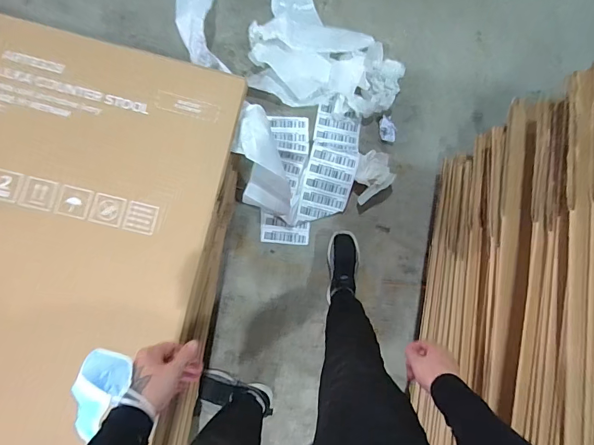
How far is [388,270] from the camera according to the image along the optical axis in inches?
52.86

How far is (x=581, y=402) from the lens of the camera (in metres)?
0.67

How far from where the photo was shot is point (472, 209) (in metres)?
1.08

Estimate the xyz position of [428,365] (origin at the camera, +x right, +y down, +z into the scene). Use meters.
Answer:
(0.203, 0.220, 0.595)

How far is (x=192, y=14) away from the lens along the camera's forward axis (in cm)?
118.0

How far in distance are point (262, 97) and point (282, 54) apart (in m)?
0.15

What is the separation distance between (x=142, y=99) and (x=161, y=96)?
0.139 feet

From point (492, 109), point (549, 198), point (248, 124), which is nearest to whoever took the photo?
point (549, 198)

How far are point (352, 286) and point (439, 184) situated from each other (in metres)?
0.44

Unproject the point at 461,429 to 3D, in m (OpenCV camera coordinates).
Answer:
(0.209, 0.263, 0.489)

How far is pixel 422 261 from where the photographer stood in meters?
1.32

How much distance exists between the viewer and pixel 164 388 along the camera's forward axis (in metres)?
0.47

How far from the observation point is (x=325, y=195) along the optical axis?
1.27 m

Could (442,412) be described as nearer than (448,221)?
Yes

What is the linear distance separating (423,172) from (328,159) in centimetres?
35.8

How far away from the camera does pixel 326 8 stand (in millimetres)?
1360

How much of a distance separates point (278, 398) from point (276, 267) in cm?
41.6

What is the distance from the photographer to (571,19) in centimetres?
153.1

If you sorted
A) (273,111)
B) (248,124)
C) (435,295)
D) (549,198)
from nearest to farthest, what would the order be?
(549,198)
(248,124)
(435,295)
(273,111)

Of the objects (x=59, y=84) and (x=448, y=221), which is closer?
(x=59, y=84)

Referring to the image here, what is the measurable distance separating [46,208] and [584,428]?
3.633 ft

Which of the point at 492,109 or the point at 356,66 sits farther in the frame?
the point at 492,109

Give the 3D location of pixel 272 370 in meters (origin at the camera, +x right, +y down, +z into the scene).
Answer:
(-0.078, 0.480, 1.246)
